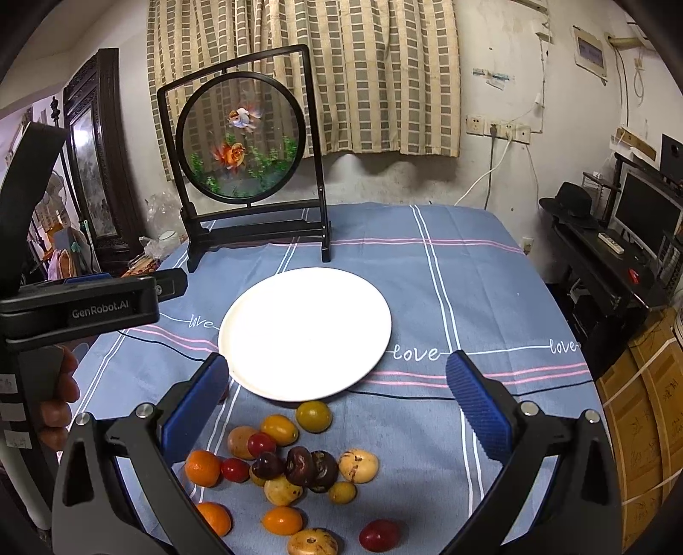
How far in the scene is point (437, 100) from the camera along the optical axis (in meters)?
0.783

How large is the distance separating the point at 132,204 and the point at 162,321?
132.2cm

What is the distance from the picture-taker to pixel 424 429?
10.01 inches

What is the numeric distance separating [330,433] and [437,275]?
328 mm

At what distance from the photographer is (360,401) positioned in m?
0.296

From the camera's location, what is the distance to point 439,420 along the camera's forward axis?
0.850ft

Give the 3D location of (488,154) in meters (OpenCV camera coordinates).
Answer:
(0.682, -0.565, 0.949)

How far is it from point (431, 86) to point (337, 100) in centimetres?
39.0

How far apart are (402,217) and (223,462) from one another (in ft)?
2.042

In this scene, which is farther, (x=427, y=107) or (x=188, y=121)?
(x=427, y=107)

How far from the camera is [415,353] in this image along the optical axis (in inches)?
13.50

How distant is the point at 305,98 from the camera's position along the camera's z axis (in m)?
0.841

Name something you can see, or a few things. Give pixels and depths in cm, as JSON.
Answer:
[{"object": "fruits", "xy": [295, 465], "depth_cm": 19.5}]

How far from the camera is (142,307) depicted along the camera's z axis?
0.086 m

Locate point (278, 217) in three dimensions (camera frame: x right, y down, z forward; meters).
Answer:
(-0.174, -0.180, 0.735)

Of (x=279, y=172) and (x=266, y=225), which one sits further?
(x=266, y=225)

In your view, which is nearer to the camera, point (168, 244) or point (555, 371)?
point (555, 371)

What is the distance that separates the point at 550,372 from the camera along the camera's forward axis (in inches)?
10.37
